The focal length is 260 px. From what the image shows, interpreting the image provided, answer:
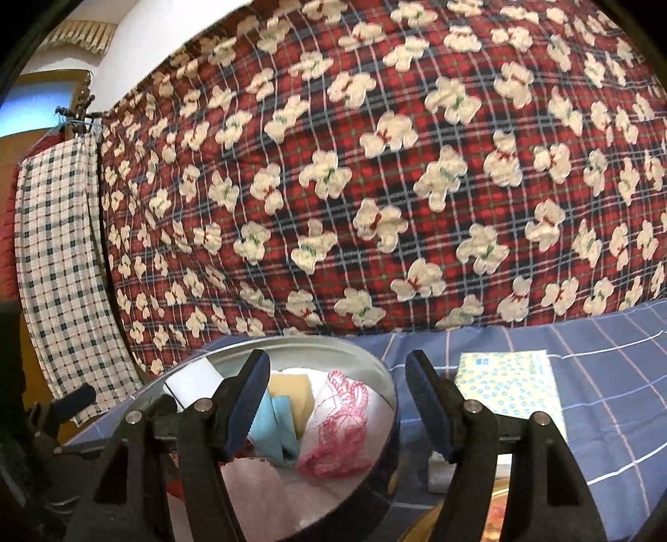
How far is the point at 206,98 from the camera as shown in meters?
0.38

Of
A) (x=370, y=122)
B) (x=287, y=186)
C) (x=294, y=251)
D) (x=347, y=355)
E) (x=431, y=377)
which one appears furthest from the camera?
(x=294, y=251)

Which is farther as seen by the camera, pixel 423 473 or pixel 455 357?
pixel 455 357

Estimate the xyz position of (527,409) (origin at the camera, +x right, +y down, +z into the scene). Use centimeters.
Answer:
(13.1, 8.4, 12.4)

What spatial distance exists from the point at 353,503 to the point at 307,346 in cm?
22.0

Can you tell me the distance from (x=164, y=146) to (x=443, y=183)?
56.9 centimetres

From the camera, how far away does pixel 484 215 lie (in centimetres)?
29.1

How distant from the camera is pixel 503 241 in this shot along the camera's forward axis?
0.29 meters

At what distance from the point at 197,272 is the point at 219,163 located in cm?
24.5

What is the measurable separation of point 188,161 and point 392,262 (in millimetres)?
432

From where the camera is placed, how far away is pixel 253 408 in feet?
0.30

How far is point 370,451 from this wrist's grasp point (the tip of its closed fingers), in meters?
0.09

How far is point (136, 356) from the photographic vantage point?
2.108ft

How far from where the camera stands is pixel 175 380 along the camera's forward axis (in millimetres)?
192

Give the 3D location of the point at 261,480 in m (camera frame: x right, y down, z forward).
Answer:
(-0.043, 0.110, 0.111)

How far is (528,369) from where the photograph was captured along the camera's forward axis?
0.530 feet

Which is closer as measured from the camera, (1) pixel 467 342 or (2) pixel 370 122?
(2) pixel 370 122

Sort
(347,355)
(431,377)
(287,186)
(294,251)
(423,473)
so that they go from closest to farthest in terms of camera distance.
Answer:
(431,377)
(423,473)
(347,355)
(287,186)
(294,251)

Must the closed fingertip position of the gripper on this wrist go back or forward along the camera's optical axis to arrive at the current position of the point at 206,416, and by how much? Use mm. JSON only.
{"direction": "back", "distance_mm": 61}

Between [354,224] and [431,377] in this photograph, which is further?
[354,224]

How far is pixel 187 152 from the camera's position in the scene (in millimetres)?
395

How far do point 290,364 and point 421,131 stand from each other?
349mm

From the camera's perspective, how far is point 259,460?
0.402 feet

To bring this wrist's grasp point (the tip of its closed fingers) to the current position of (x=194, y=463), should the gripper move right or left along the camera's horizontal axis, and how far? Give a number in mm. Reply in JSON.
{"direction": "left", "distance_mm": 39}

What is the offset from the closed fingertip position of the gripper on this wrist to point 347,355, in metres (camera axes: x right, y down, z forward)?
(0.011, 0.036, 0.138)

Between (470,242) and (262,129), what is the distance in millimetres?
352

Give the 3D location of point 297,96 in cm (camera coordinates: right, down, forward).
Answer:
(-6.1, -29.7, 31.5)
